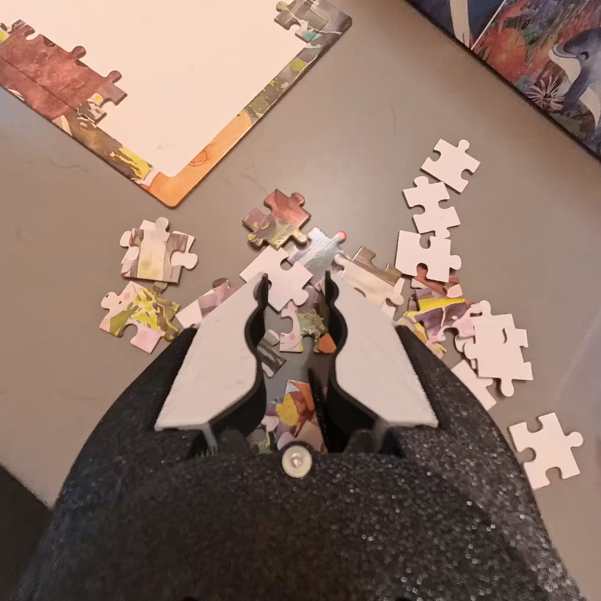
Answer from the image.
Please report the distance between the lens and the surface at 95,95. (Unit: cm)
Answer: 17.5 cm
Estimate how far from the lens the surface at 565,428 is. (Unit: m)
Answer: 0.151 m
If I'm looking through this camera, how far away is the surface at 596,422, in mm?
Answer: 153 mm
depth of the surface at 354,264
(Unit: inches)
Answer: 6.4 in
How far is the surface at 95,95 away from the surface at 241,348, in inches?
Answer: 8.7 in
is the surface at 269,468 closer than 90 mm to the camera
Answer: Yep
